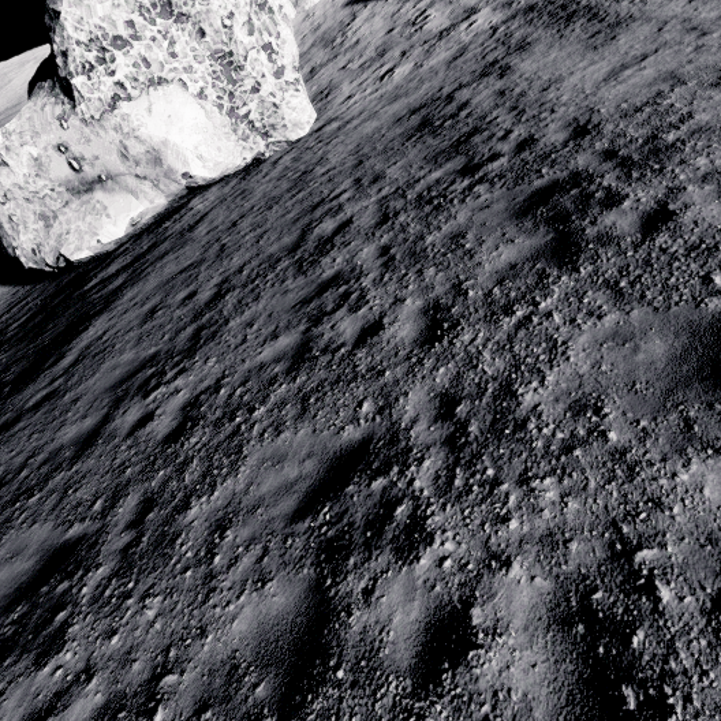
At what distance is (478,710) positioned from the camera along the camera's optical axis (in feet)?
10.0

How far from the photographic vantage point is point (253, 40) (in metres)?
13.6

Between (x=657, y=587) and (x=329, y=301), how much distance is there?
581 centimetres

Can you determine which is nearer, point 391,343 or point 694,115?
point 391,343

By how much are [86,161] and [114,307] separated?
6546 mm

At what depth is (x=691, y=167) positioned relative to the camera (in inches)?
257

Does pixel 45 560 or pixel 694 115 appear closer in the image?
pixel 45 560

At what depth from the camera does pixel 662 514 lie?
3512 mm

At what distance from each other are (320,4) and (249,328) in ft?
107

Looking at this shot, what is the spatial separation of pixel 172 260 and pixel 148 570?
1032 cm

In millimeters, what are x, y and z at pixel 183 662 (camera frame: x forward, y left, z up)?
(3988, 1624, -2761)

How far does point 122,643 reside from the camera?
4355mm

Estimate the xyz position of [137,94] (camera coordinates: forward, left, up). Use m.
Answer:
(13.23, 7.06, 8.39)

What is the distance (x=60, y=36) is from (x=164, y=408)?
13.1m

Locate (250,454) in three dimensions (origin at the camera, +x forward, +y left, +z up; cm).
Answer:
(565, 144, -121)

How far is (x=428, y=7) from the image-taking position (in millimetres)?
21872

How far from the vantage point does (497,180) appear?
27.9ft

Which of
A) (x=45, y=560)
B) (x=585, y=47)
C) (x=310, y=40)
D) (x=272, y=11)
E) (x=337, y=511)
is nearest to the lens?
(x=337, y=511)

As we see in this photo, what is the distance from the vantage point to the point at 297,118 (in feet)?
51.5

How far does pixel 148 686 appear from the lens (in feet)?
13.0

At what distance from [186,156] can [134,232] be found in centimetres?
485

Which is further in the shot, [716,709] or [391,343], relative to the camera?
[391,343]

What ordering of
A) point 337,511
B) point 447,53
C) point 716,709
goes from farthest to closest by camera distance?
1. point 447,53
2. point 337,511
3. point 716,709
